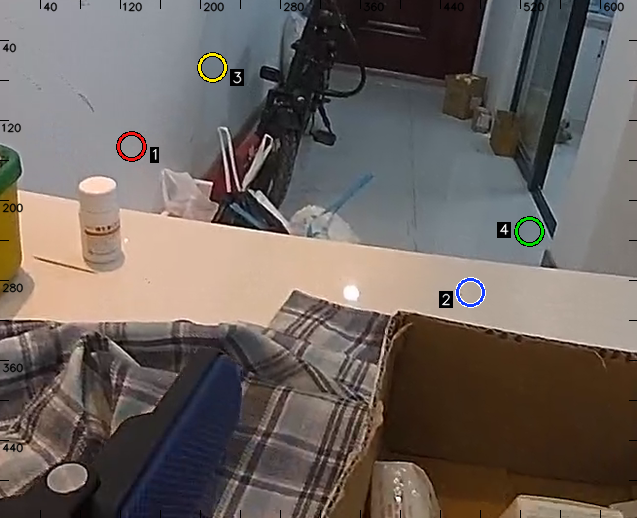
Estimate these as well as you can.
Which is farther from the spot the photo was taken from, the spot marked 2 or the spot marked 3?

The spot marked 3.

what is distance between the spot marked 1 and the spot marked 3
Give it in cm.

About 67 centimeters.

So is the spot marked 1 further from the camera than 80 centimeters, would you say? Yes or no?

Yes.

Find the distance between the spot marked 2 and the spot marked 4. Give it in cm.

About 189 centimeters.

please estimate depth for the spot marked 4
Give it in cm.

About 221 centimeters.

